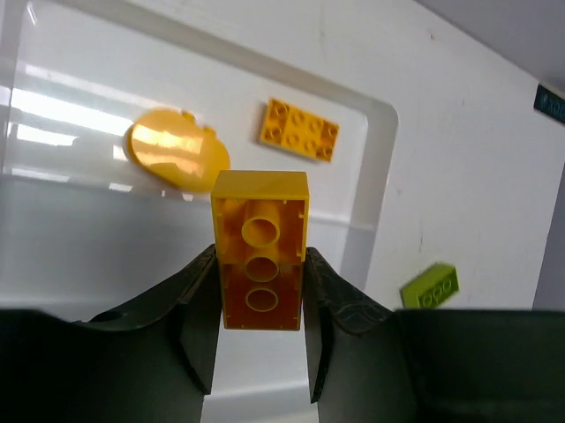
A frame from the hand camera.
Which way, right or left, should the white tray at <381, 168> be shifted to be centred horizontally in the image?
Left

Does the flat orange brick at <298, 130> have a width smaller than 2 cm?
No

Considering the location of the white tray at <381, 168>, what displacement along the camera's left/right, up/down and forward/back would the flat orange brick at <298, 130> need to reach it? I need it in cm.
7.3 cm right, 2.4 cm down and 3.3 cm forward

